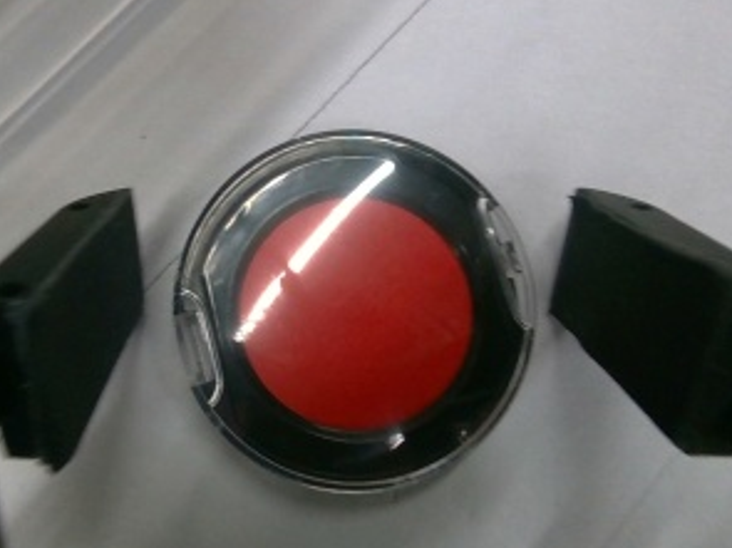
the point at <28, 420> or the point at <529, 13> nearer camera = point at <28, 420>
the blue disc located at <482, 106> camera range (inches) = Blue disc not visible.
